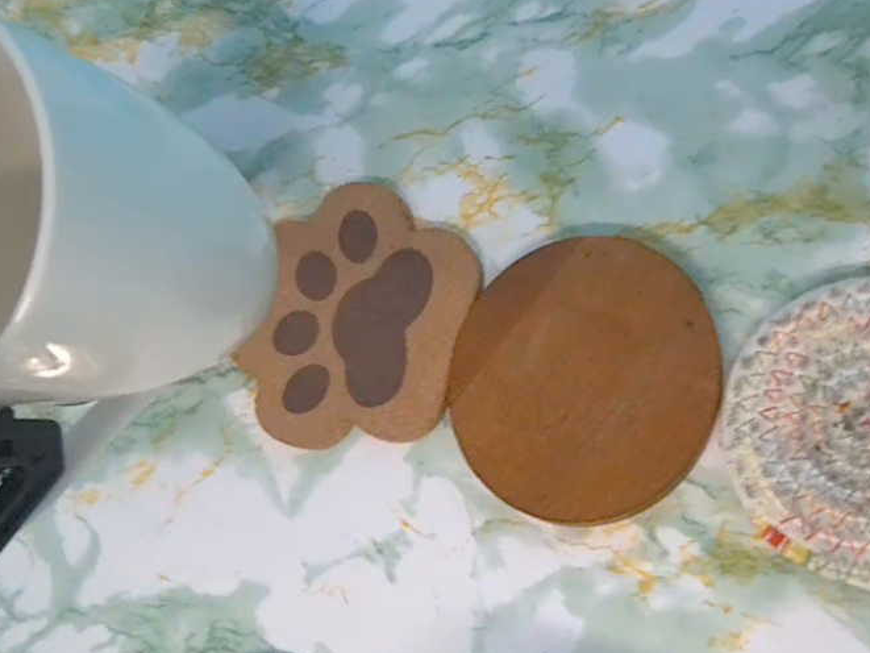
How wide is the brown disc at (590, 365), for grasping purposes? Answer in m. 0.106
